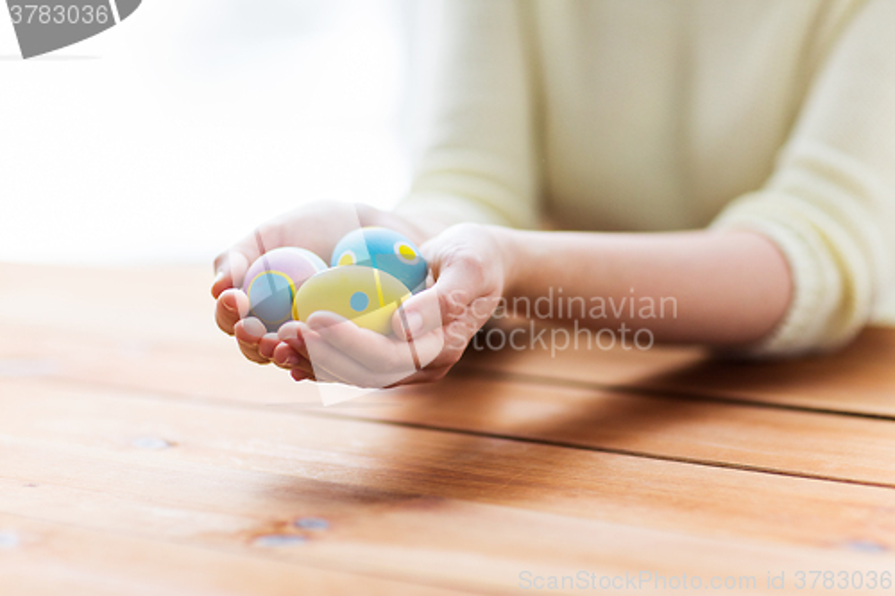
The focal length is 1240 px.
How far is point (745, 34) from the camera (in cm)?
88.9
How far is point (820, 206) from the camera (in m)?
0.82
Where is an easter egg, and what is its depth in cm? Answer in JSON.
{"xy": [353, 296], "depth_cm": 62.0}
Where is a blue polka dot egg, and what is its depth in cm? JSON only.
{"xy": [383, 255], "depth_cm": 65.9}
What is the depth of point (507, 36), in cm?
95.6
